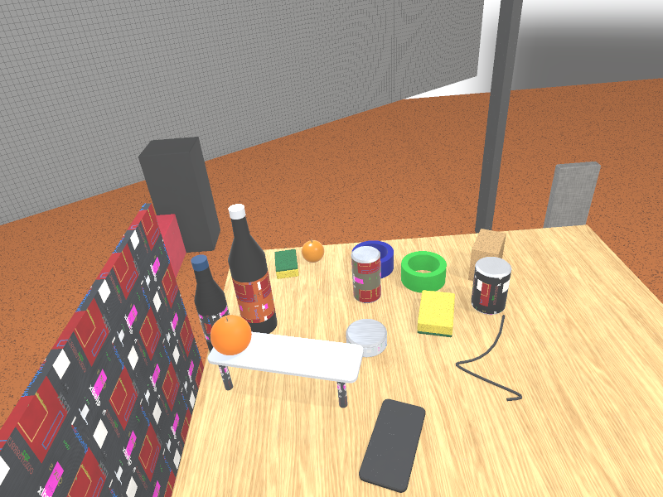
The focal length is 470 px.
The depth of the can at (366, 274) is 104.9 centimeters.
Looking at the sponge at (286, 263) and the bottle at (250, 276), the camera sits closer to the bottle.
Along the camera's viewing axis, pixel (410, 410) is 83.7 centimeters out.
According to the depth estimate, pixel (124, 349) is 102.9 centimeters from the camera.
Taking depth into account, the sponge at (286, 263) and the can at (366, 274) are 25.1 centimeters apart.
